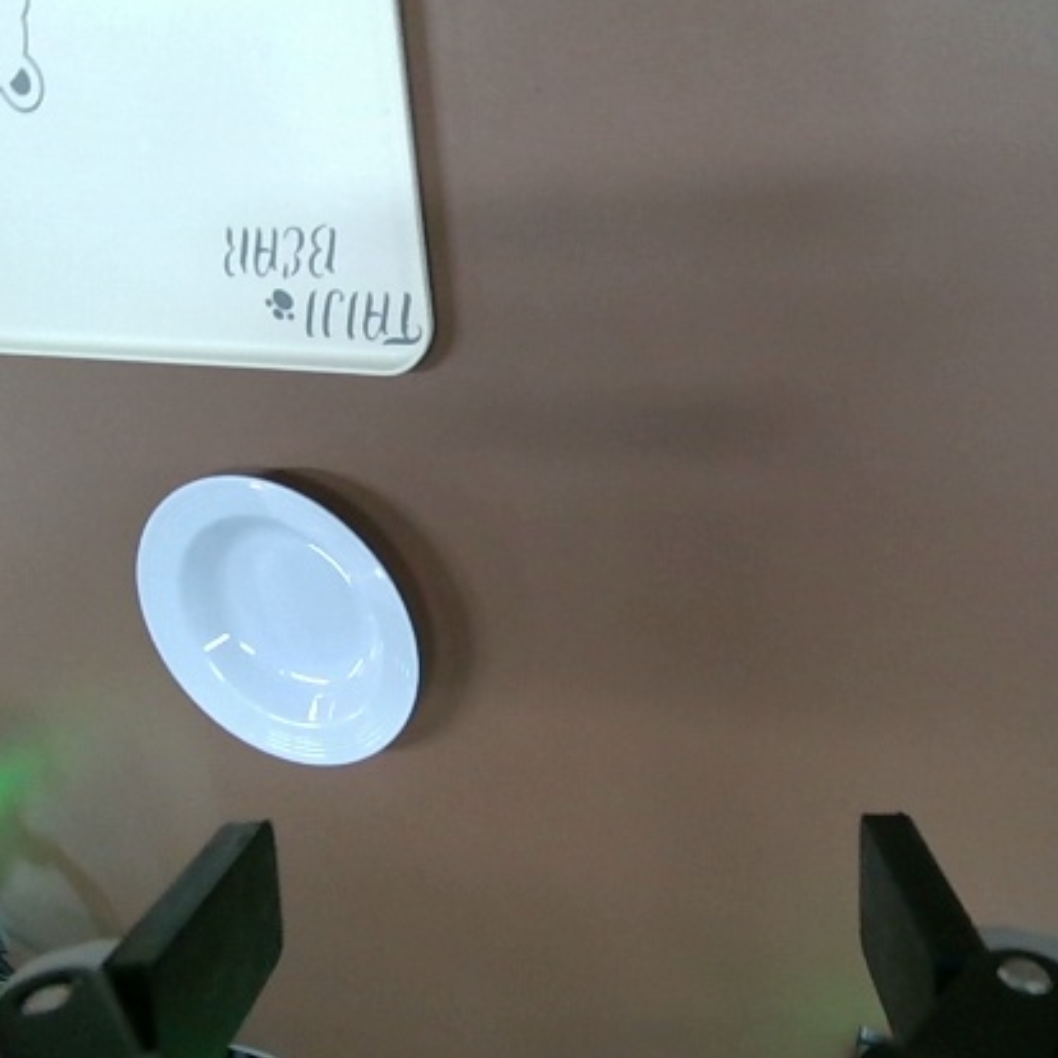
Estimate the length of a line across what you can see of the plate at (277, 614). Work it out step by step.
Actual size ≈ 21.8 cm
Opposite edges: (162, 505), (395, 738)
Size in pixels = √((395 − 162)² + (738 − 505)²) = 330 px
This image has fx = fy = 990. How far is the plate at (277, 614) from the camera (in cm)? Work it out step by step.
Distance from the camera = focal length × actual size ÷ size in pixels = 990 × 21.8 ÷ 330 = 65.4 cm
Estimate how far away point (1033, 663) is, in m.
0.526
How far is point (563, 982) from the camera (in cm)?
74.8
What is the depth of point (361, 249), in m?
0.567
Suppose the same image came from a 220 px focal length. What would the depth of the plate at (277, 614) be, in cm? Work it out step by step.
Distance from the camera = focal length × actual size ÷ size in pixels = 220 × 21.8 ÷ 330 = 14.5 cm
